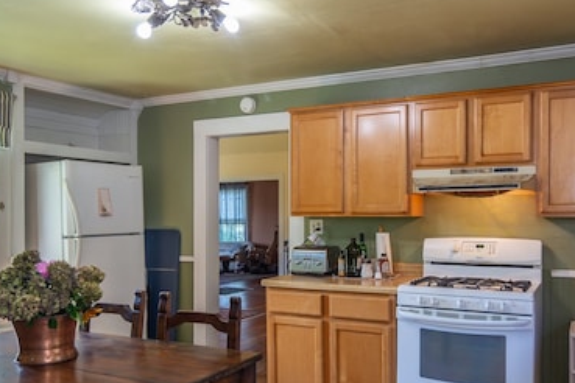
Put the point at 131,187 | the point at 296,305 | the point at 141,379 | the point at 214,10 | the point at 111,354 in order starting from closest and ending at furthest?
the point at 141,379, the point at 111,354, the point at 214,10, the point at 296,305, the point at 131,187

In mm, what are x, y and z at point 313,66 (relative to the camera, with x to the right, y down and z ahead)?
(199, -887, 3786)

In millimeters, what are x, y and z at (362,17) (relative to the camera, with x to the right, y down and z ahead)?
(406, -920, 2825)

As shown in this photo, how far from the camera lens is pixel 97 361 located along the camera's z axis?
1.96m

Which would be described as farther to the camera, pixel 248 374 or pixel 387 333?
pixel 387 333

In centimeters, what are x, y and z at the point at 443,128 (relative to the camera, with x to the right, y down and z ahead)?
(99, -40, 327)

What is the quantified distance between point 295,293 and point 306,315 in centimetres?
16

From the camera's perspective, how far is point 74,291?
194cm

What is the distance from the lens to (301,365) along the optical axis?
3.37m

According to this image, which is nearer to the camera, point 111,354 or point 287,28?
point 111,354

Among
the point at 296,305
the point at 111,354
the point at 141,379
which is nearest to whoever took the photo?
the point at 141,379

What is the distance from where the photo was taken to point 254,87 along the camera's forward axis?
172 inches

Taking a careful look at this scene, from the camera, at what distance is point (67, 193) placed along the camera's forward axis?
4.00 metres

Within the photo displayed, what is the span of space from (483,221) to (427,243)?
1.30 feet

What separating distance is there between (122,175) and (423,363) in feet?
9.31

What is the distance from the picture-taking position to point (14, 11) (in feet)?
9.44

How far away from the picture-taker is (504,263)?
3.22 m

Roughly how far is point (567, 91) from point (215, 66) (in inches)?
91.0

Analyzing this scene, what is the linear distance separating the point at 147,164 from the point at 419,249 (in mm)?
2684

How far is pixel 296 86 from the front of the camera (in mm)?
4188

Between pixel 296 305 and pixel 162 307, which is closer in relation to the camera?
pixel 162 307

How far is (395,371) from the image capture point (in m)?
3.08

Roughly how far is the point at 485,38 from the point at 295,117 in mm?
1390
